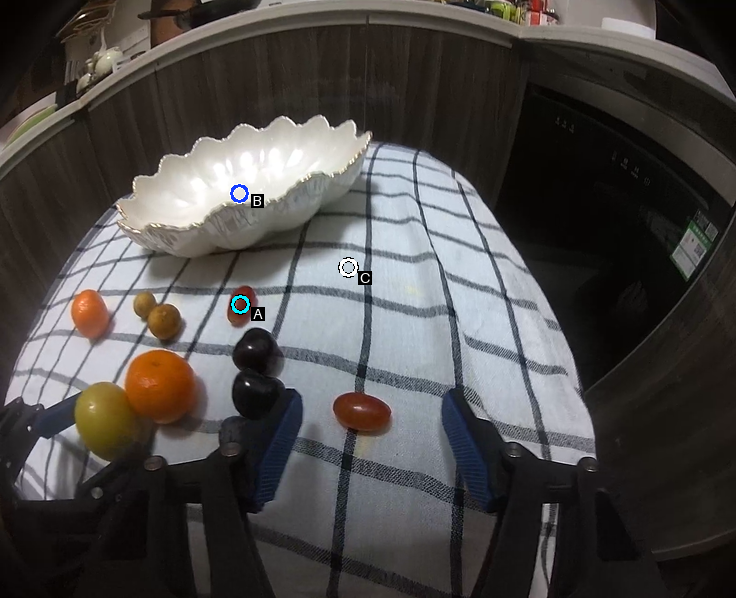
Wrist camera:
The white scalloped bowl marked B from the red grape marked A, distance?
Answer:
I'd say 197 mm.
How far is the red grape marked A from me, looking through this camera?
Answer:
Maybe 179 mm.
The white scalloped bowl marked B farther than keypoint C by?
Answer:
Just about 82 mm.
